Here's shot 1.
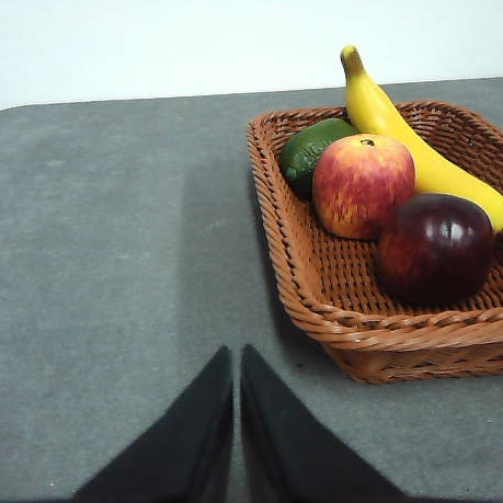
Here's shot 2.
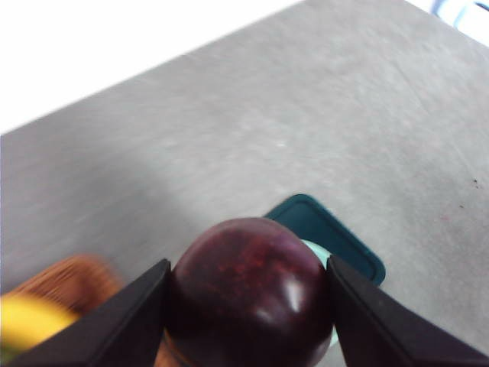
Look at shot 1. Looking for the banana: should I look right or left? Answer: Right.
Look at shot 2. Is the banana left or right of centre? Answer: Left.
